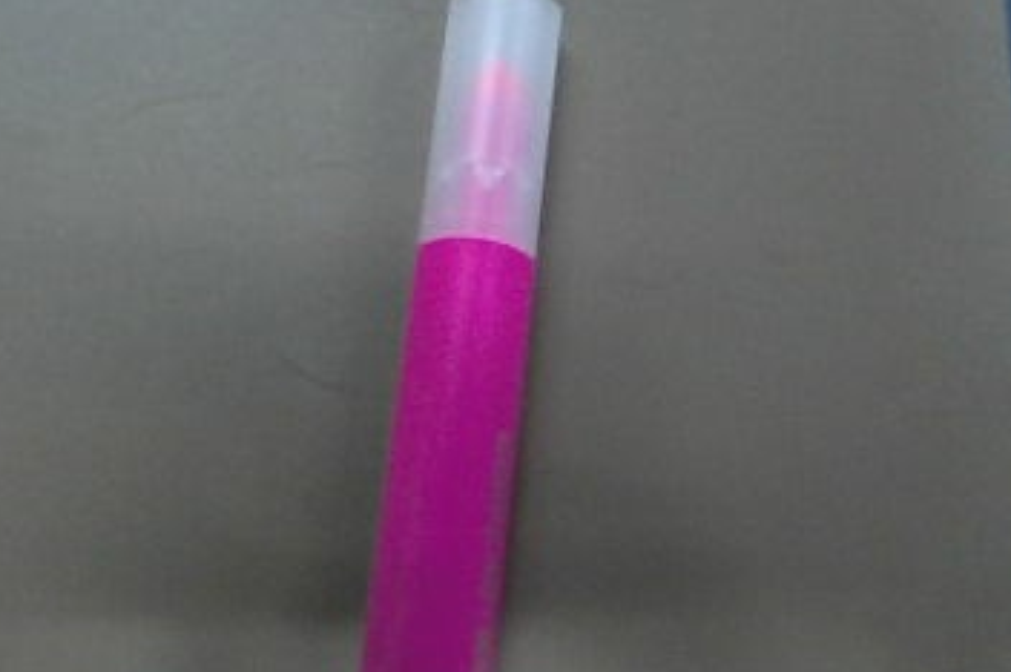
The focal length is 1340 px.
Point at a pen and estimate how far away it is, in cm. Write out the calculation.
Position in the image: (443, 544)
Endpoints: (391, 452), (511, 467)
Apparent size = √((511 − 391)² + (467 − 452)²) = 121 px
Real size ≈ 1.5 cm
Distance = focal length × real size / apparent size = 1340 × 1.5 / 121 = 16.6 cm
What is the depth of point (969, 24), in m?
0.184
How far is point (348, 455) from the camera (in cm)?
17.3
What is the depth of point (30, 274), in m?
0.180
